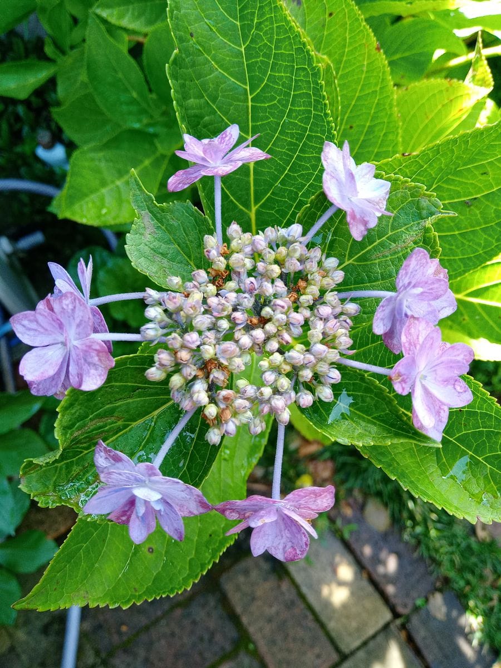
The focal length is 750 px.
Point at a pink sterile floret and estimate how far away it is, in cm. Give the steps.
Location: (142, 495)
Opposite edges: (99, 477), (200, 514)
Apparent size = √((200 − 99)² + (514 − 477)²) = 108 px
Real size ≈ 3.2 cm
Distance from the camera = focal length × real size / apparent size = 750 × 3.2 / 108 = 22.2 cm
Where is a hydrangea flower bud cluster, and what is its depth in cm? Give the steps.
Location: (249, 320)
Opposite edges: (173, 398), (335, 258)
Apparent size = √((335 − 173)² + (398 − 258)²) = 214 px
Real size ≈ 7.0 cm
Distance from the camera = focal length × real size / apparent size = 750 × 7.0 / 214 = 24.5 cm
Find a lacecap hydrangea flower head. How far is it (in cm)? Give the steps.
Location: (239, 328)
Opposite edges: (96, 448), (430, 258)
Apparent size = √((430 − 96)² + (448 − 258)²) = 384 px
Real size ≈ 12.3 cm
Distance from the camera = focal length × real size / apparent size = 750 × 12.3 / 384 = 24.0 cm
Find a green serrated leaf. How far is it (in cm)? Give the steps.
Location: (158, 548)
Opposite edges: (20, 608), (266, 438)
Apparent size = √((266 − 20)² + (608 − 438)²) = 299 px
Real size ≈ 11.6 cm
Distance from the camera = focal length × real size / apparent size = 750 × 11.6 / 299 = 29.1 cm
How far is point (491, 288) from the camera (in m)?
0.341
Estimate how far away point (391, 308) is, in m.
0.234
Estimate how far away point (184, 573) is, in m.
0.298
